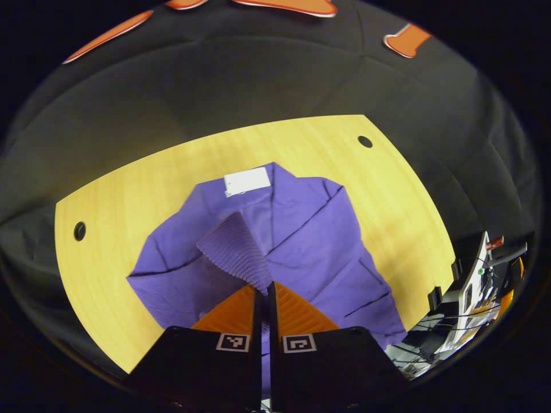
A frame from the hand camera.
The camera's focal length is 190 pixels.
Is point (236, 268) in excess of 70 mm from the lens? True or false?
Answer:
true
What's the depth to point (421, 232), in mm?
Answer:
435 mm
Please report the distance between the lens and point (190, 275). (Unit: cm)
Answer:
28.3 cm
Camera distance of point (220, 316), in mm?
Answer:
88 mm
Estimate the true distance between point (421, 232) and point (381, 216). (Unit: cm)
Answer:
18.9 cm
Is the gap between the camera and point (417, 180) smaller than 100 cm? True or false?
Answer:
true
